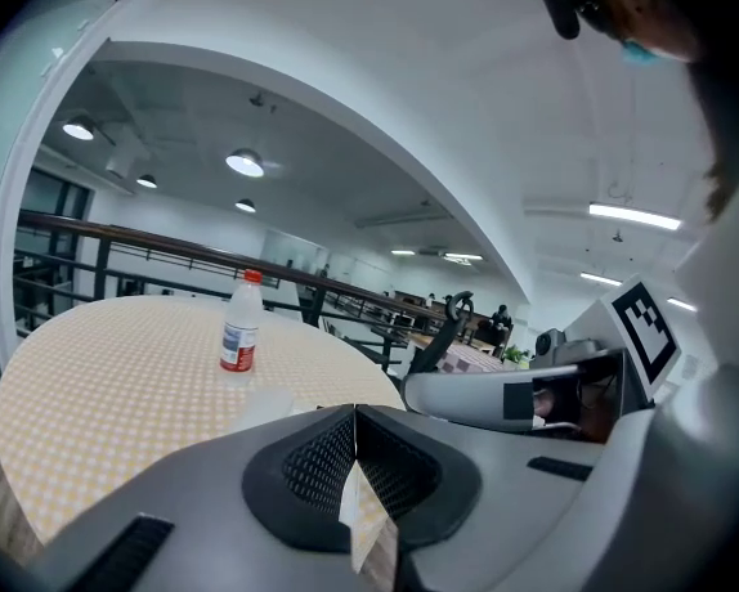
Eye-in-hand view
The distance from the camera to the surface at x=258, y=196 is 14.9 ft.
The distance from the camera to the surface at x=389, y=303 is 5.2 ft.
The distance from the camera to the surface at x=256, y=418 is 0.6 ft.
The distance from the camera to the surface at x=487, y=162 is 6.6 ft.
The distance from the camera to the surface at x=389, y=353 is 4.6 ft.
The distance from the camera to the surface at x=242, y=341 is 1.0 ft.
In this image, the depth of the surface at x=261, y=196 is roughly 15.0 ft.
In the real scene, the surface at x=242, y=341 and the surface at x=258, y=196 are separated by 19.1 ft, point to point.
